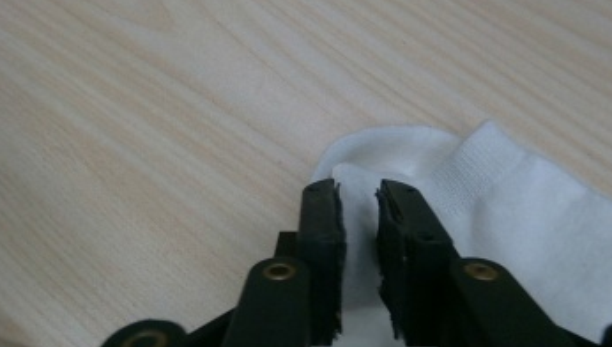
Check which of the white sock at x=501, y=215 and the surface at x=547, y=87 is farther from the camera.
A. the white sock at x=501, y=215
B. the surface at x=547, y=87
B
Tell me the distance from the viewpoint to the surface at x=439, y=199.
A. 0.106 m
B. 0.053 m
A
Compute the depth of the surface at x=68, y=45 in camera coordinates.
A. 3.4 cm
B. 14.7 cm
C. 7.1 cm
B
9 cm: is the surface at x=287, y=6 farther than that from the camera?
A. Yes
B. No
A
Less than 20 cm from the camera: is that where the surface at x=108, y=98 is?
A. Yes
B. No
A
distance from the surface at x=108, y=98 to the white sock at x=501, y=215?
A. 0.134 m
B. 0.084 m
A
